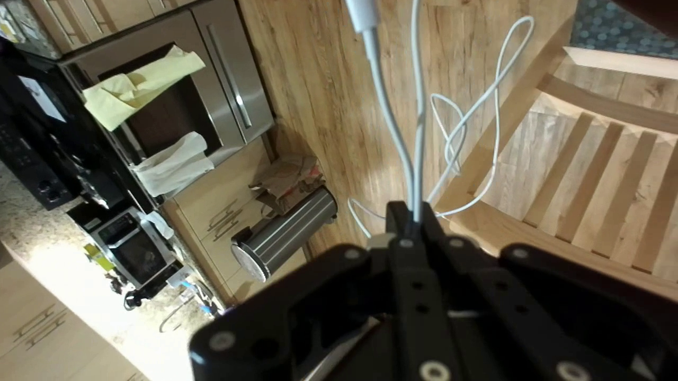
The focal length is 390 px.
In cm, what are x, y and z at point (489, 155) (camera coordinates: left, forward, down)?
(-23.0, 60.2, -5.6)

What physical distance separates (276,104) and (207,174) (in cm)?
56.6

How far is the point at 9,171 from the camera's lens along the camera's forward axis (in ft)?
6.317

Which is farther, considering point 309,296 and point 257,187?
point 257,187

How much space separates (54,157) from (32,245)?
512 millimetres

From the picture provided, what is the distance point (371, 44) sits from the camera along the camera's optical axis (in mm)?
147

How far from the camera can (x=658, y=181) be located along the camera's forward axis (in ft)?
1.803

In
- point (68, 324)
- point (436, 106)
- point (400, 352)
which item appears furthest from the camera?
point (68, 324)

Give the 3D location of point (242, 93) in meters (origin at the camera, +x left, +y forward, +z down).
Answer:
(0.535, 2.108, -0.533)

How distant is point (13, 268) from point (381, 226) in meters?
1.881

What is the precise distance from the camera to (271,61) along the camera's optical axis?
2.055m

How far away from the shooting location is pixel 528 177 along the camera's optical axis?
1.514m

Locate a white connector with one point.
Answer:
(363, 14)

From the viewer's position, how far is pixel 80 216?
205.3cm

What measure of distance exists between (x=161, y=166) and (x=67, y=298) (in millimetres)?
1195

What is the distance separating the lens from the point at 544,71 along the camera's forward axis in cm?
70.1

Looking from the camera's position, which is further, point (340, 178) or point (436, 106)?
point (340, 178)

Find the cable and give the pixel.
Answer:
[420, 111]

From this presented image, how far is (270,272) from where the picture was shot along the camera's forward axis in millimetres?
2264
